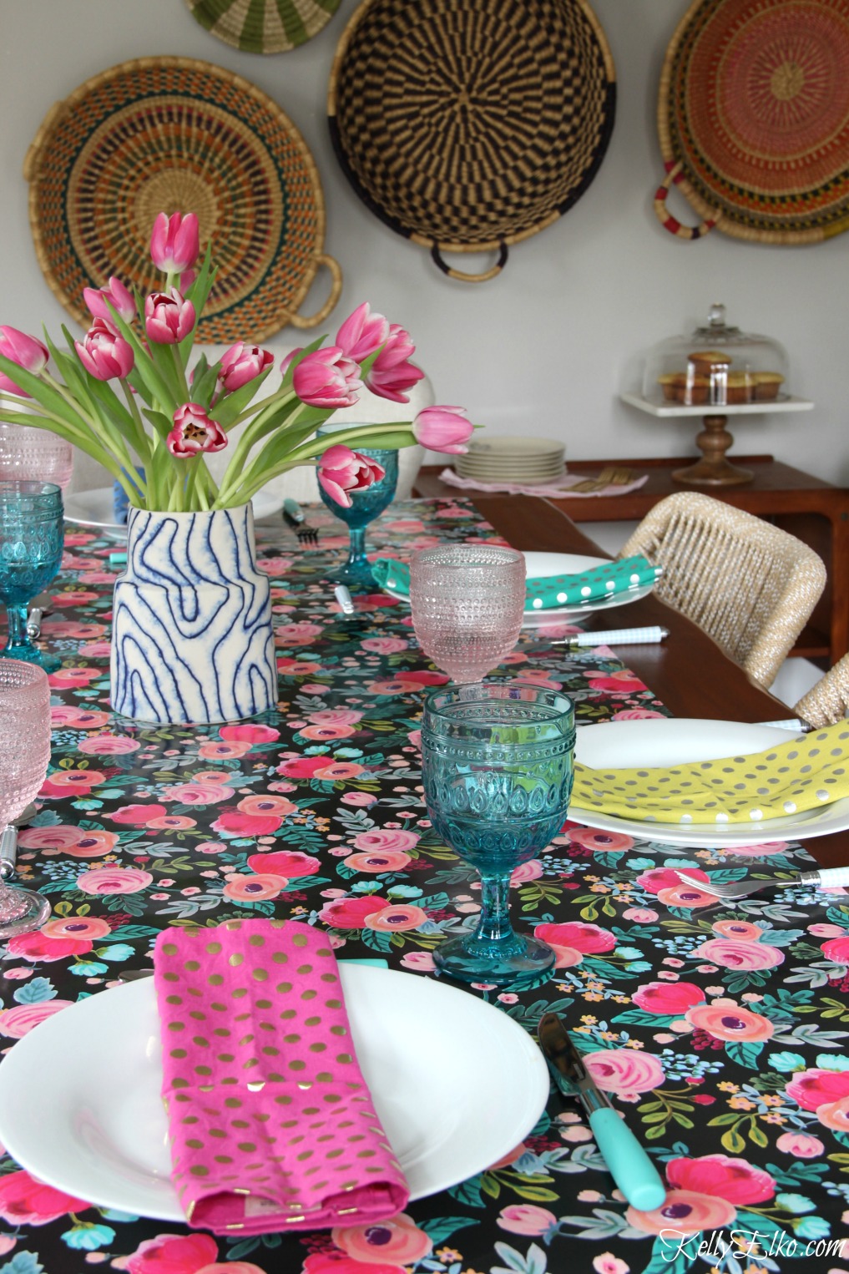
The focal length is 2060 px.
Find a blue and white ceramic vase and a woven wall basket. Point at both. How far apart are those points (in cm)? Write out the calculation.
Blue and white ceramic vase: pixel (193, 619), depth: about 149.1 cm
Woven wall basket: pixel (185, 172), depth: about 304.7 cm
Offset in the image plane: about 70.0 cm
Depth offset = 304.7 - 149.1 = 155.6 cm
Total distance = sqrt(offset in the image plane^2 + depth offset^2) = sqrt(70.0^2 + 155.6^2) = 170.6 cm
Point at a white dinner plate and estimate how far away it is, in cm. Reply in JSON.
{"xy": [563, 566], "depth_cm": 189.2}
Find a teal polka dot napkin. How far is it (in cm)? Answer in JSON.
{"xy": [552, 585], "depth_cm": 173.4}
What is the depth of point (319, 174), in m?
3.025
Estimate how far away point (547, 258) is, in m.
3.162
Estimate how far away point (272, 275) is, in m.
3.073
